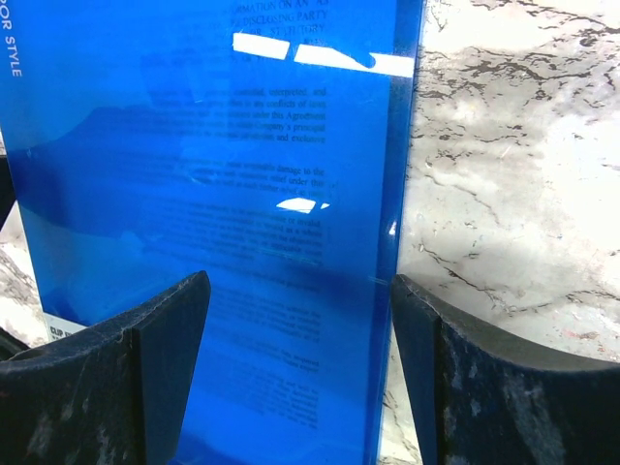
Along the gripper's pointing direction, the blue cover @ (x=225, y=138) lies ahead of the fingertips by 0.061m.
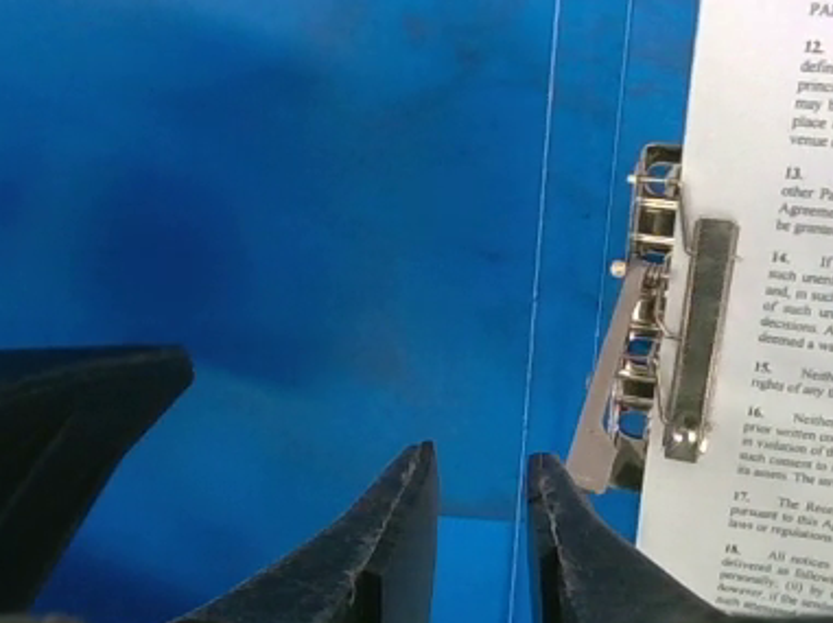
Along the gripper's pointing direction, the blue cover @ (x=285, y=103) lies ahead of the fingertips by 0.137m.
